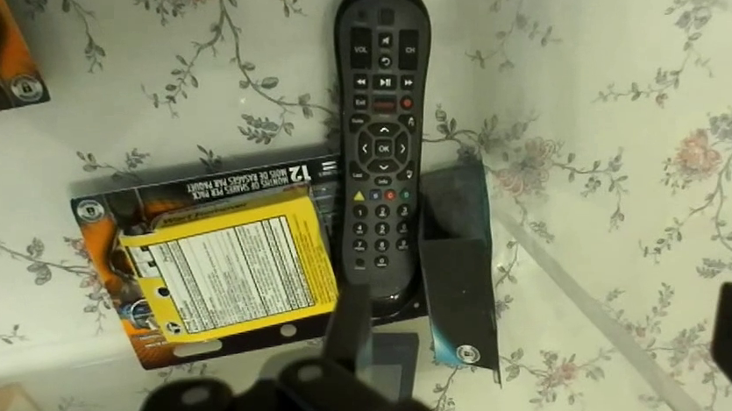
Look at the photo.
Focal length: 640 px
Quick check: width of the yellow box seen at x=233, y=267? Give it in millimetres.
roughly 110 millimetres
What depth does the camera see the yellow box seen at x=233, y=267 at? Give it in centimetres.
roughly 37.7 centimetres
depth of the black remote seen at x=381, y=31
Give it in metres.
roughly 0.340 metres
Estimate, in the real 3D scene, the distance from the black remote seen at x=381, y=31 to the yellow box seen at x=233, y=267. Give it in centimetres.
roughly 16.0 centimetres
